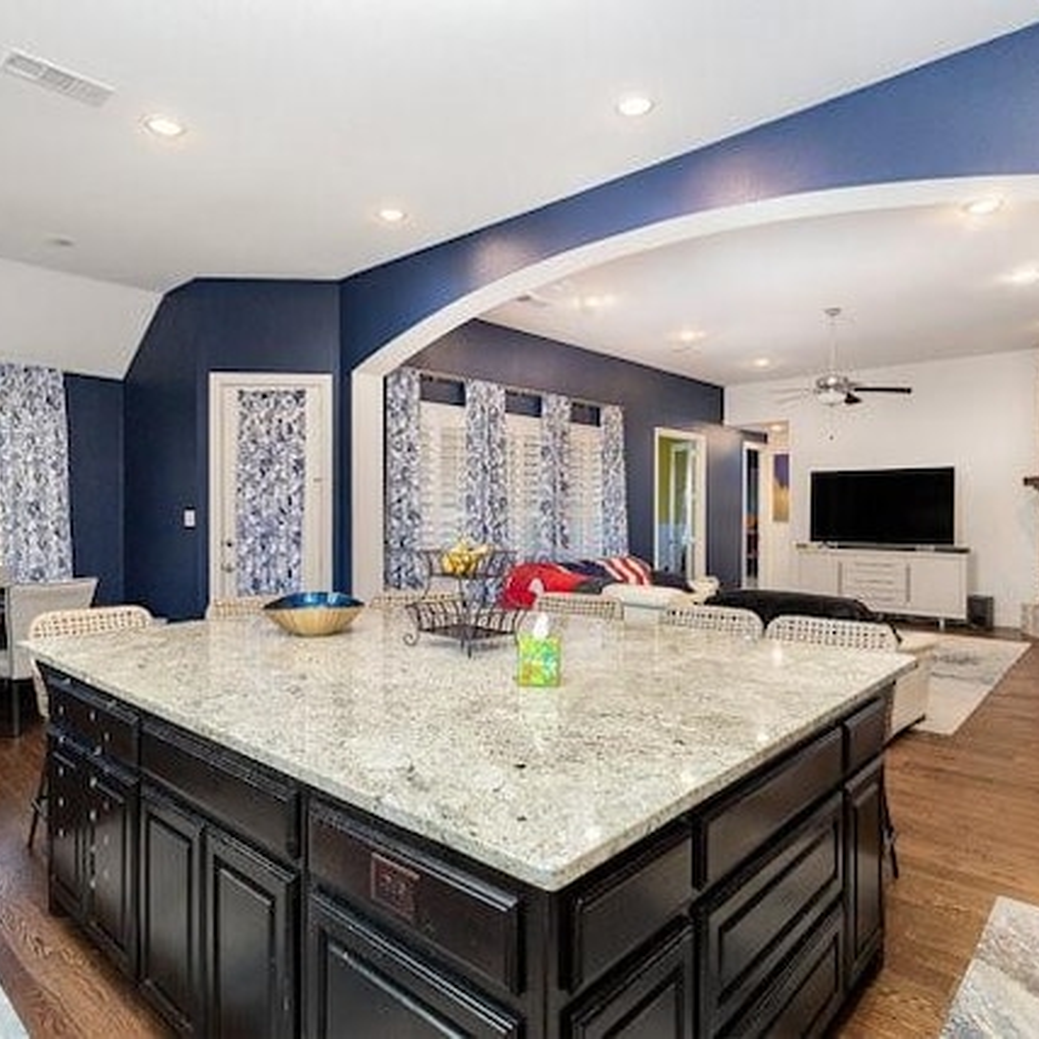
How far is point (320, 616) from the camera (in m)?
2.662
